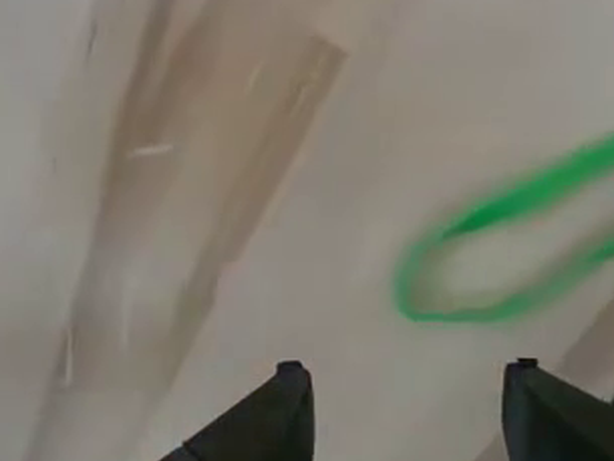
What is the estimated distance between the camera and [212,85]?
127mm

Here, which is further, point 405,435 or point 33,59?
point 405,435

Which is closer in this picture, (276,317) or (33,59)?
(33,59)

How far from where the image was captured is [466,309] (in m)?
0.146

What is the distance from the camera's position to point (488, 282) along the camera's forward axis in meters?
0.144

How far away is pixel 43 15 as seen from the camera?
0.122m

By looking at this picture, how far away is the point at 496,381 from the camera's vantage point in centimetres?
15.4

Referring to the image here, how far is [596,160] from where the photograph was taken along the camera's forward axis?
0.133 meters

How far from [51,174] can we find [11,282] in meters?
0.027

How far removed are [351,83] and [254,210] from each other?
3.2 centimetres

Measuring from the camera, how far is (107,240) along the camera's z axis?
13.9 cm

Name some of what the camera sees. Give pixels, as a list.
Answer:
- loose green band (576, 220)

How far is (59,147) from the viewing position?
0.429ft

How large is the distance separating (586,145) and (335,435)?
90 millimetres

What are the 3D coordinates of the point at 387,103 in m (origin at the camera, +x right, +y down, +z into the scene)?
(0.016, -0.025, 0.128)

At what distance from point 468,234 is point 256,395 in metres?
0.067

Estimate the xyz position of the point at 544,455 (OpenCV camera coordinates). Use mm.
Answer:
(32, 30, 84)
